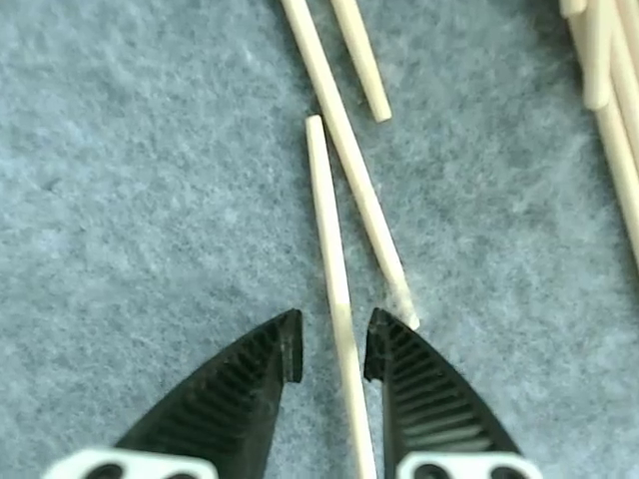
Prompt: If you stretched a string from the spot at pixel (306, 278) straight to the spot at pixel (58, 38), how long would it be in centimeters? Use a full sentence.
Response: distance from the spot at pixel (306, 278) to the spot at pixel (58, 38) is roughly 9.3 cm

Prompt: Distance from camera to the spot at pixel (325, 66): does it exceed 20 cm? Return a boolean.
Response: false

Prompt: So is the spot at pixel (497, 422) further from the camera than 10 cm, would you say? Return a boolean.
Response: false

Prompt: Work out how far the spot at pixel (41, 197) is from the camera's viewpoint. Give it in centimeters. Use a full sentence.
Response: The estimated depth of the spot at pixel (41, 197) from the camera is 12.7 cm.

